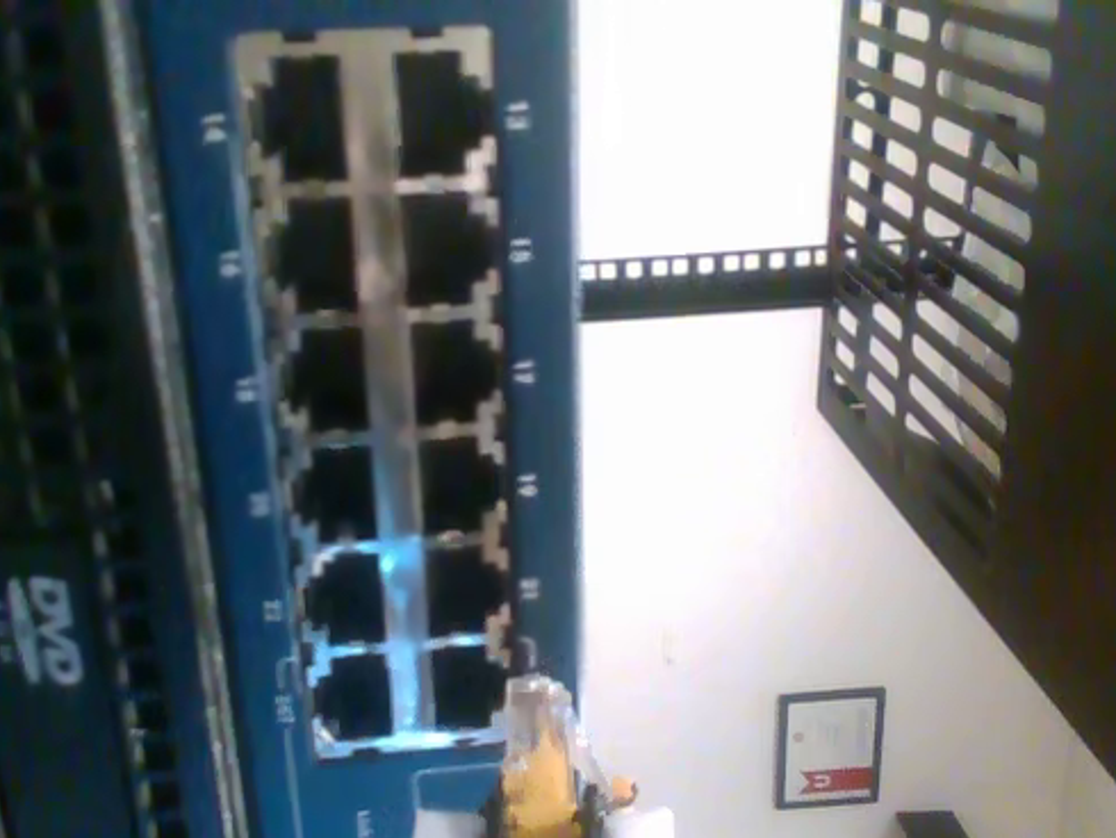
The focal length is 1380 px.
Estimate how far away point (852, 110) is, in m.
0.56
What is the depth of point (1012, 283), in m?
0.41
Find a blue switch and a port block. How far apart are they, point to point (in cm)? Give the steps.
Blue switch: at (201, 342), depth ~ 15.4 cm
Port block: at (386, 390), depth ~ 16.0 cm
Offset in the image plane ~ 2.0 cm
Depth offset = 16.0 - 15.4 = 0.6 cm
Total distance = sqrt(offset in the image plane**2 + depth offset**2) = sqrt(2.0**2 + 0.6**2) = 2.1 cm
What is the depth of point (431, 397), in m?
0.16
